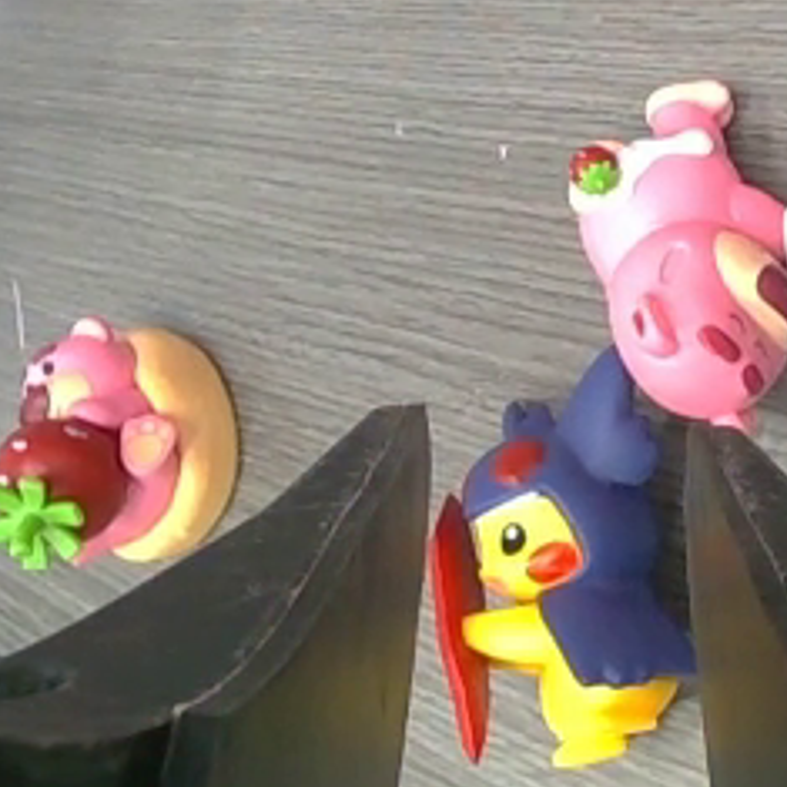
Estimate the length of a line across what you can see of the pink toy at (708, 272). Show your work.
Physical size ≈ 5.0 cm
Edge pixels: (613, 142), (779, 369)
Apparent size = √((779 - 613)² + (369 - 142)²) = 281 px
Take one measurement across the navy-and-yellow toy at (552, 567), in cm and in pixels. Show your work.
Physical size ≈ 6.6 cm
Edge pixels: (525, 404), (585, 765)
Apparent size = √((585 - 525)² + (765 - 404)²) = 366 px
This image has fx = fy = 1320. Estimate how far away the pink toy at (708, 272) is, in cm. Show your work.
Distance from the camera = focal length · physical size / apparent size = 1320 · 5.0 / 281 = 23.5 cm
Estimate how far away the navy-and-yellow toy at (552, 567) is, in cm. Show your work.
Distance from the camera = focal length · physical size / apparent size = 1320 · 6.6 / 366 = 23.8 cm
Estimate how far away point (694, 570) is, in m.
0.139
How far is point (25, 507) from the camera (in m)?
0.298
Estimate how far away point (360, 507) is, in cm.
11.3
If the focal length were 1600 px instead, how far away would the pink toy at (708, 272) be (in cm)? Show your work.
Distance from the camera = focal length · physical size / apparent size = 1600 · 5.0 / 281 = 28.5 cm
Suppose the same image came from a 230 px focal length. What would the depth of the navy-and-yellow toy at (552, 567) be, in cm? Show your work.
Distance from the camera = focal length · physical size / apparent size = 230 · 6.6 / 366 = 4.1 cm
